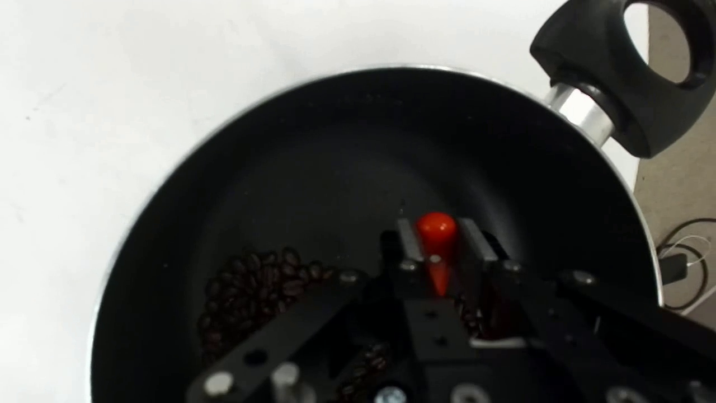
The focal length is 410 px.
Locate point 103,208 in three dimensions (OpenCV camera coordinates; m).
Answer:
(-0.149, 0.004, 0.241)

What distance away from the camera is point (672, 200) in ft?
3.966

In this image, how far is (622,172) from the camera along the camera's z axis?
0.297m

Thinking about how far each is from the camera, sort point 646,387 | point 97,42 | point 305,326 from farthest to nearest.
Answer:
point 97,42 → point 305,326 → point 646,387

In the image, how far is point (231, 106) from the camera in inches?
9.66

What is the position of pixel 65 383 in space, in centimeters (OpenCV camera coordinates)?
(-17.8, 11.1, 25.1)

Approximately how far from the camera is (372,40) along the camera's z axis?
253 millimetres

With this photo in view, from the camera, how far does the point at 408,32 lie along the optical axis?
0.256 metres

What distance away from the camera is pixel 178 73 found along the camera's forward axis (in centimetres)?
23.8

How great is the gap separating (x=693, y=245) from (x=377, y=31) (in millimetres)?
1432

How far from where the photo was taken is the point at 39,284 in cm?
24.1

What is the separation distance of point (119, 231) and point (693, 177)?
149.2 centimetres

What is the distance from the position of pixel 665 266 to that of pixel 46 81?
4.795ft

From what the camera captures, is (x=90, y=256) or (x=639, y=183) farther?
(x=639, y=183)

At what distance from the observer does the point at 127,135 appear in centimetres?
23.8

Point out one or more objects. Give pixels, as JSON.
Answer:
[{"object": "dark beans", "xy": [251, 290]}]

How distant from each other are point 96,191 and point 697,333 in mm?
276

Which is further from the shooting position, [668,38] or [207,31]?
[668,38]
